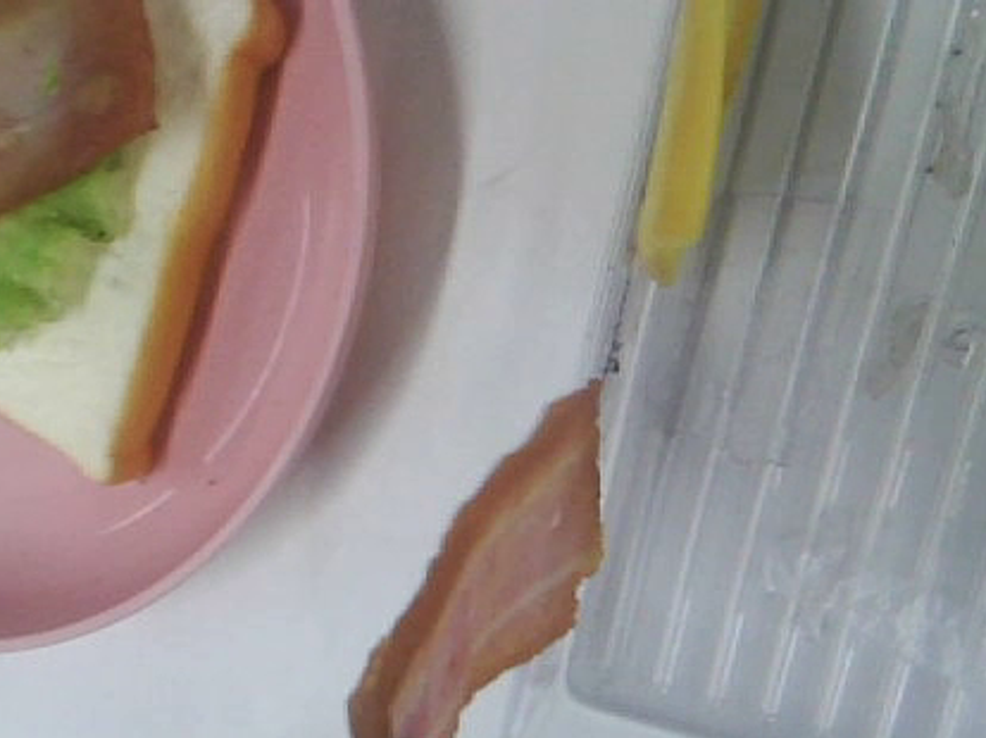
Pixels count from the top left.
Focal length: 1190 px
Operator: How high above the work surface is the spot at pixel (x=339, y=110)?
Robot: about 2.4 centimeters
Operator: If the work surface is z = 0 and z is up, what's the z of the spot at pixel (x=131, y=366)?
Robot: about 2.5 centimeters
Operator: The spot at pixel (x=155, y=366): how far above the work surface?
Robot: about 2.0 centimeters
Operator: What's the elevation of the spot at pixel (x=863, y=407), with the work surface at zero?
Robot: about 0.0 centimeters
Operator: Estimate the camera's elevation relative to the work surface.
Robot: about 25.6 centimeters
